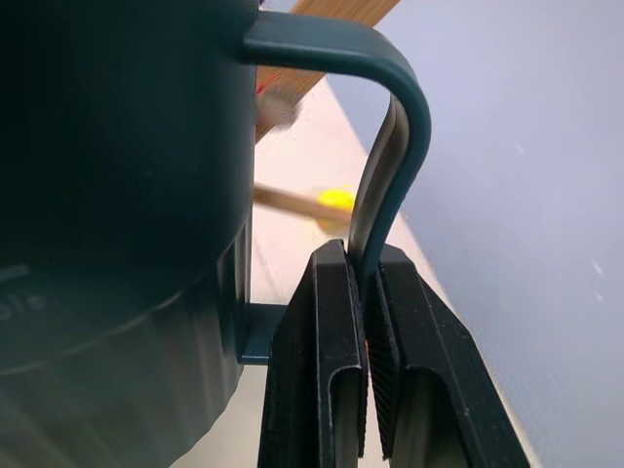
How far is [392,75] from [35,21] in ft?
0.181

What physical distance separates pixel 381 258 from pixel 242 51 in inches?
1.80

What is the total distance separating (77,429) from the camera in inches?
3.19

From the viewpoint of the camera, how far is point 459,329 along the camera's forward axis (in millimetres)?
66

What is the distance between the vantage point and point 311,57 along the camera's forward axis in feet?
0.175

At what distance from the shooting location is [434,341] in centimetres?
6.2

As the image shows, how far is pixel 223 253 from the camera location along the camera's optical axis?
0.075 meters

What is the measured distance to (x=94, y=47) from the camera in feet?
0.179

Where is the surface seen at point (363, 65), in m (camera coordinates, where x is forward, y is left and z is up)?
(0.055, -0.008, 0.024)

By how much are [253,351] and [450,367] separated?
0.060 metres

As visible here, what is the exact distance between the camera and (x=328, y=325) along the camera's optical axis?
6.6 centimetres

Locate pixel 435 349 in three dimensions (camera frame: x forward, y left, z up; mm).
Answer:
(61, -20, -18)

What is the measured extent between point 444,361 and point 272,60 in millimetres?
52

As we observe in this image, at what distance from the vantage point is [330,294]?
0.233 ft

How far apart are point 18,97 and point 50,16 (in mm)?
14

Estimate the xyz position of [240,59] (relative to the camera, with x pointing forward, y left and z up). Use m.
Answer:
(0.057, 0.010, 0.026)

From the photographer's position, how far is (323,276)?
0.253 ft
